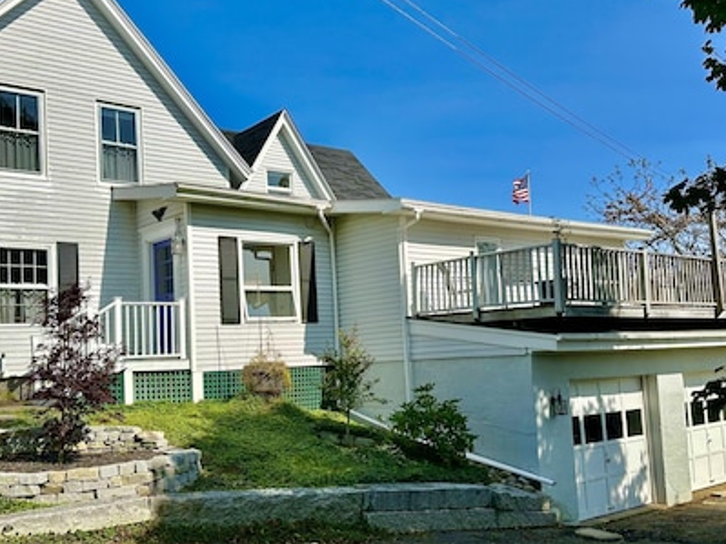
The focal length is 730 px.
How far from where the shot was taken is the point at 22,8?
13932 mm

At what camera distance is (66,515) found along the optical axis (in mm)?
7423

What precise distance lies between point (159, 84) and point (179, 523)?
10.5 metres

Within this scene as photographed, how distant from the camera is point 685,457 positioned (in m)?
14.9

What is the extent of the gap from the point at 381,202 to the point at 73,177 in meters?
6.04

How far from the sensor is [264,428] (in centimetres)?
1190

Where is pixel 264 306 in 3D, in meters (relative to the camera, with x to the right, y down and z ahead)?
(-2.04, 0.72, 14.96)

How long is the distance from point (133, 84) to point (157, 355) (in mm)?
5995

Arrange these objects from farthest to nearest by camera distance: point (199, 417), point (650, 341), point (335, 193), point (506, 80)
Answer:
point (335, 193) → point (506, 80) → point (650, 341) → point (199, 417)

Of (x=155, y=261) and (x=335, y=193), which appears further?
(x=335, y=193)

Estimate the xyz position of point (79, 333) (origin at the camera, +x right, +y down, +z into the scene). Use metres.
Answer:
(-3.56, 0.78, 8.97)

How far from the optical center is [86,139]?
563 inches

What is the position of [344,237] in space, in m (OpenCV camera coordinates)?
(-0.41, -0.75, 15.92)

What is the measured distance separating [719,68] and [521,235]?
9366 millimetres

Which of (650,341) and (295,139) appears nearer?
(650,341)

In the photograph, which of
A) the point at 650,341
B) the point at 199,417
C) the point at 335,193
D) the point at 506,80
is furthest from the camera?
the point at 335,193

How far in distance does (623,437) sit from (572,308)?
11.4 feet

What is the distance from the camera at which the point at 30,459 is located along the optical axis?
8.79 meters

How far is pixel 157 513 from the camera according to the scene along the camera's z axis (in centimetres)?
807

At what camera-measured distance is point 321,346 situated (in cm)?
1549

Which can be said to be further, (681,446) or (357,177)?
(357,177)

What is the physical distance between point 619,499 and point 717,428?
4.44 m

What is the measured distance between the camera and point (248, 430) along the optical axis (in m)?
11.6
